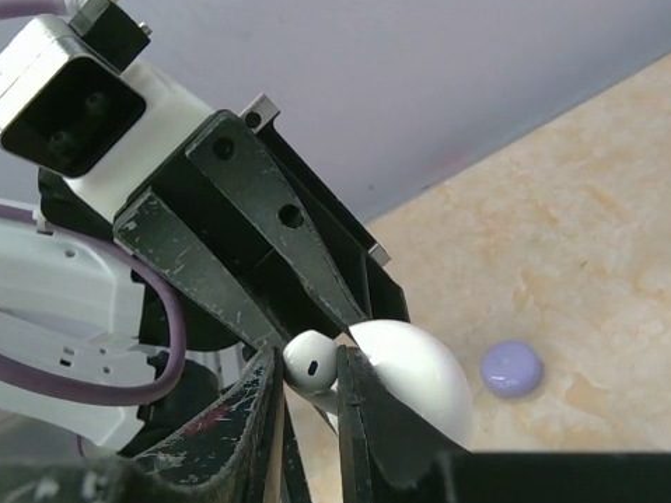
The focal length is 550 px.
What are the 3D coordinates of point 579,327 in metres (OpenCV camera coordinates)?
(0.210, 0.065, 0.469)

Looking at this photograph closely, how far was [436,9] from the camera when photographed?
0.628 metres

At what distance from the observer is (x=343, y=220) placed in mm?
229

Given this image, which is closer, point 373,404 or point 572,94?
point 373,404

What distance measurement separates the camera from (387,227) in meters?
0.668

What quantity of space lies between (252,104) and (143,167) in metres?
0.047

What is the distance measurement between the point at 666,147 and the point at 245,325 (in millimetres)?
543

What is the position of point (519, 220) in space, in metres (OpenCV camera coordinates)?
(0.193, -0.032, 0.582)

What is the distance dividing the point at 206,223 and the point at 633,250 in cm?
43.2

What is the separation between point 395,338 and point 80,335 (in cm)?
33.0

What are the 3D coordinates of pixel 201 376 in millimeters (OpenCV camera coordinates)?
(-112, 104, 450)

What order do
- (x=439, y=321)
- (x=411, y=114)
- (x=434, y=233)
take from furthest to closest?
1. (x=411, y=114)
2. (x=434, y=233)
3. (x=439, y=321)

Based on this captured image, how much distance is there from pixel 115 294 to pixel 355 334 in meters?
0.211

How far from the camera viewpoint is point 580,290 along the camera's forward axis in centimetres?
49.2

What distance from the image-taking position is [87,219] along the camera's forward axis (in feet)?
0.958

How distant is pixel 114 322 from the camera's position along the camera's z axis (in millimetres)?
321

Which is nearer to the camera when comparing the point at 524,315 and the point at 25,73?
the point at 25,73

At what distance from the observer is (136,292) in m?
0.311

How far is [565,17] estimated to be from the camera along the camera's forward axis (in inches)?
26.57

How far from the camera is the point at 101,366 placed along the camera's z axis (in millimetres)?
392

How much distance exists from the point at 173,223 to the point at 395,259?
45.0cm

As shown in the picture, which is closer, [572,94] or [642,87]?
[642,87]

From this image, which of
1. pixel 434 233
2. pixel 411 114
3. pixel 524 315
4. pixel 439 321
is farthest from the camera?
pixel 411 114
